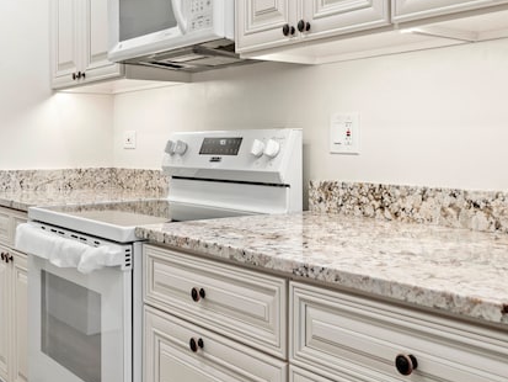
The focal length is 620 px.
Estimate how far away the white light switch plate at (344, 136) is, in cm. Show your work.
Edge pixels: (345, 113), (345, 154)
True span: about 13.1 cm
Span in the image = 154 - 113 = 41 px
Distance from the camera = focal length * true span / span in the image = 620 * 13.1 / 41 = 198.1 cm
